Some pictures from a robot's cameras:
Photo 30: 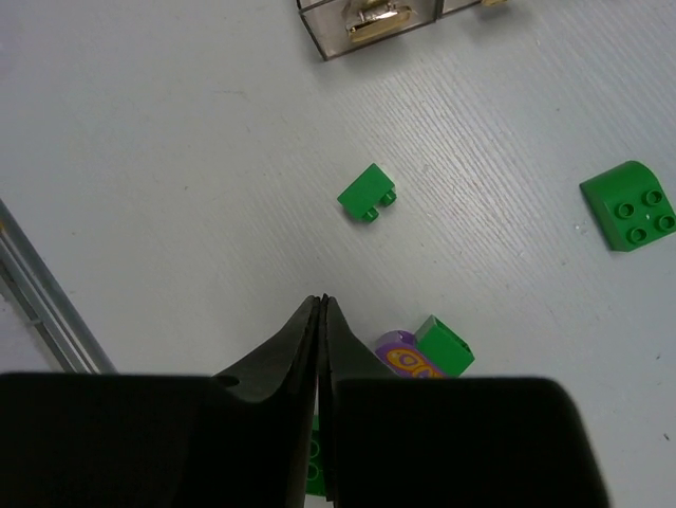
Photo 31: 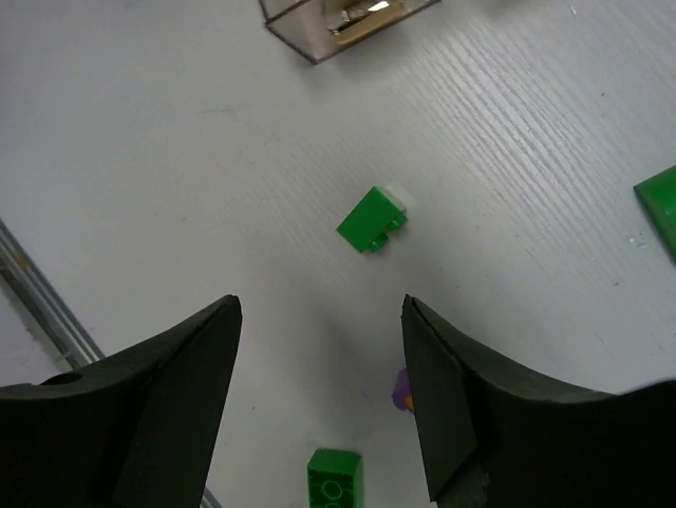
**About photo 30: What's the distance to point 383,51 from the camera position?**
Its depth is about 27.6 cm.

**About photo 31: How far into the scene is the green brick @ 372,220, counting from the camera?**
21.8 cm from the camera.

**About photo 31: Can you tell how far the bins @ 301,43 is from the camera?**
The bins @ 301,43 sit about 21.1 cm away.

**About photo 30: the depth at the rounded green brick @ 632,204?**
Approximately 23.6 cm.

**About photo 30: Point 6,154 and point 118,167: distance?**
Just about 10.2 cm.

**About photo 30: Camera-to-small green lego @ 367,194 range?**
25.2 cm, roughly.

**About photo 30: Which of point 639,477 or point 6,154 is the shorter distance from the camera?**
Point 639,477, it seems.

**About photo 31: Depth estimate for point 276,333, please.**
Roughly 28.0 cm.

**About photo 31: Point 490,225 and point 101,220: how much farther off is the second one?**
By about 7.5 cm.

